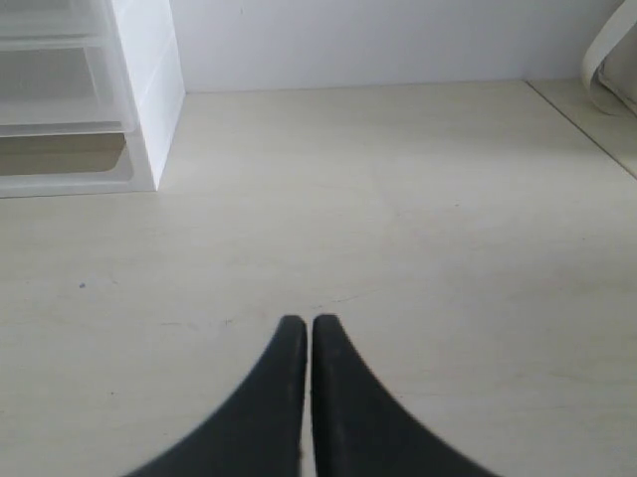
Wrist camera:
Input: does the spot at pixel 591,132 sit further than 40 inches away from the lens
(A) No
(B) Yes
Output: (A) No
Input: Estimate how far from the lens the spot at pixel 467,279 is.
(A) 25.0 inches
(B) 17.6 inches
(C) 12.3 inches
Output: (C) 12.3 inches
Input: For this image, determine the depth of the spot at pixel 387,174.
(A) 24.7 inches
(B) 11.5 inches
(C) 16.8 inches
Output: (C) 16.8 inches
Input: Which object, the spot at pixel 68,26 or the spot at pixel 461,328, has more distance to the camera?
(A) the spot at pixel 68,26
(B) the spot at pixel 461,328
Output: (A) the spot at pixel 68,26
Input: Estimate the distance that separates the spot at pixel 461,328 and the spot at pixel 467,279.
(A) 1.7 inches
(B) 3.3 inches
(C) 0.9 inches
Output: (A) 1.7 inches
Input: What's farther from the viewpoint: the spot at pixel 356,437 or the spot at pixel 180,21?
(A) the spot at pixel 180,21
(B) the spot at pixel 356,437
Output: (A) the spot at pixel 180,21
